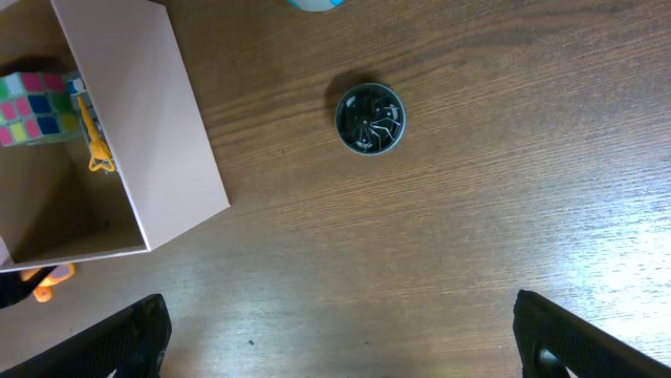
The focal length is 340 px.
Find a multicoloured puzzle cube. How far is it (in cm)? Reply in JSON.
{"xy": [38, 119], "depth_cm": 30.7}
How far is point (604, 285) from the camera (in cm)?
26.1
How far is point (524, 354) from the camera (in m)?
0.08
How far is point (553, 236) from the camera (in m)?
0.26
